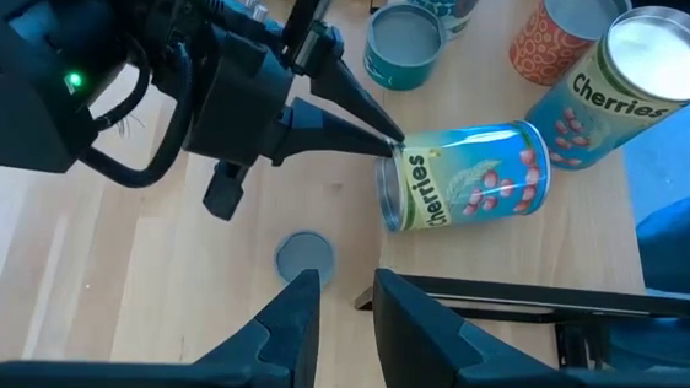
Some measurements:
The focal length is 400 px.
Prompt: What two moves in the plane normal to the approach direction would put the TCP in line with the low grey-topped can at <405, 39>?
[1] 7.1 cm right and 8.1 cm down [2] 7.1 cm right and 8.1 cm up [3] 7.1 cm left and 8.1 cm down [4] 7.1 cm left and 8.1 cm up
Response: 2

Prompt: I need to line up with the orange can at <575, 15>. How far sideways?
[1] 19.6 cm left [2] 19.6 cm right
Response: 2

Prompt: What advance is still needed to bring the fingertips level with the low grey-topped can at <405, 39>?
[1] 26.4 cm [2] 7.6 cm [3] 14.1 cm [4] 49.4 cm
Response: 1

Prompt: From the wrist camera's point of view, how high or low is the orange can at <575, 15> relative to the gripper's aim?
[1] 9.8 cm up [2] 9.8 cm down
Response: 1

